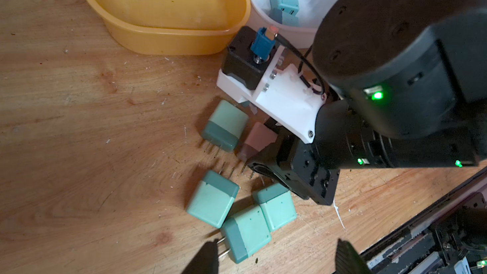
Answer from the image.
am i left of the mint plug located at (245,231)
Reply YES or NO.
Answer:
NO
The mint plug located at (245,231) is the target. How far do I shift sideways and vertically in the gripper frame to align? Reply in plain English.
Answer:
It's 31 mm to the left and 114 mm down in the gripper's frame.
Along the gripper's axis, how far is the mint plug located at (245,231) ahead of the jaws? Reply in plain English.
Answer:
101 mm along the approach axis.
